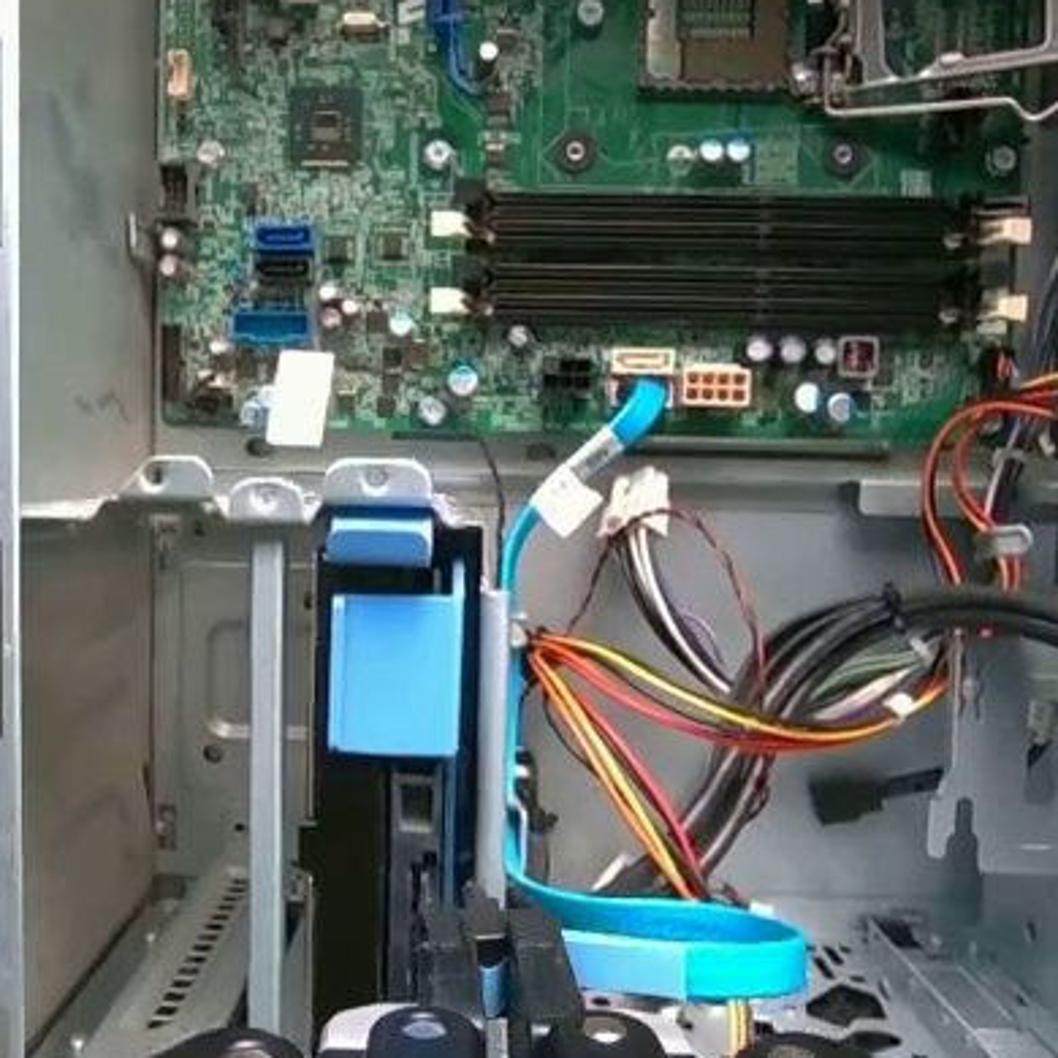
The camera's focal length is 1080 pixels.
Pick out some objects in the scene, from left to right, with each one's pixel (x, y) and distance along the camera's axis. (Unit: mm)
white cable connector: [641, 495], 308 mm
blue flat cable: [679, 950], 183 mm
black RAM slot: [853, 299], 297 mm

